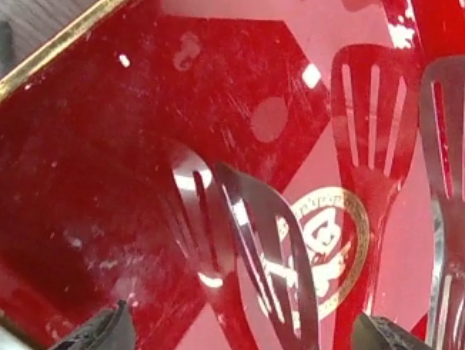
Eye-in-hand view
1. What is the lateral distance, with direction, from the gripper tips to the red tray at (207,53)?
The side-to-side move that centers the gripper on the red tray is 1.0 cm to the left.
